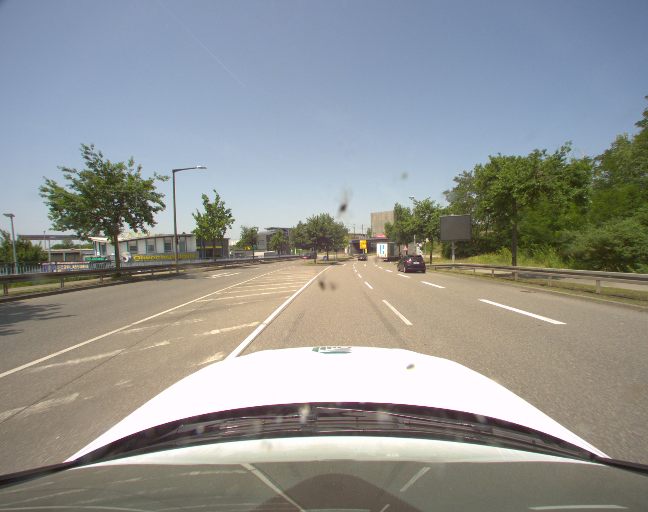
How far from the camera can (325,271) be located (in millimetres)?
23136

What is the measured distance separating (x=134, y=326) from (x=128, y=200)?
40.2 feet

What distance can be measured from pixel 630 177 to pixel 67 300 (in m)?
30.4

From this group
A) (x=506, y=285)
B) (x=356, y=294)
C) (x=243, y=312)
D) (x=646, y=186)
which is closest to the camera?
(x=243, y=312)

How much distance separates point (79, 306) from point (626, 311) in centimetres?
1575

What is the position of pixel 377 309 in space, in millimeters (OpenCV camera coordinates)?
(1388, 1542, 6892)

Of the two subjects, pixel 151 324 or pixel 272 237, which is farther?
pixel 272 237

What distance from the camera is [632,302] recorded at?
6798 mm

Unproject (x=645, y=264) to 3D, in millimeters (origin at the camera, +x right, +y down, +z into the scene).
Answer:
(15929, 483, 12198)

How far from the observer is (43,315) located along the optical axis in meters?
6.51

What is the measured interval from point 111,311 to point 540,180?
17.9 meters

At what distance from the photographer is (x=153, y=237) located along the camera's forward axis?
3768cm

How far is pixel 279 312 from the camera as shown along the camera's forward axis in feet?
21.5

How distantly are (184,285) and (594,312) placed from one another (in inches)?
627

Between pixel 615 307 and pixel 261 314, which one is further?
pixel 615 307

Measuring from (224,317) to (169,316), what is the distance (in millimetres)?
1560

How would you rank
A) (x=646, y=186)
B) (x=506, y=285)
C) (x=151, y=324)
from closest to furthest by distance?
(x=151, y=324) < (x=506, y=285) < (x=646, y=186)

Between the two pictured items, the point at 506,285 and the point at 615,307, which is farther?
the point at 506,285

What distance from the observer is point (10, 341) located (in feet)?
14.7

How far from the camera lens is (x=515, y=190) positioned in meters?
12.1

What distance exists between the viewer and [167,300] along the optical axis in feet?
28.3

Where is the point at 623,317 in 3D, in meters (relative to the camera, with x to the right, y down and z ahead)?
(7.02, 1.47, 5.77)

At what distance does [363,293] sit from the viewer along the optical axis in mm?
9954
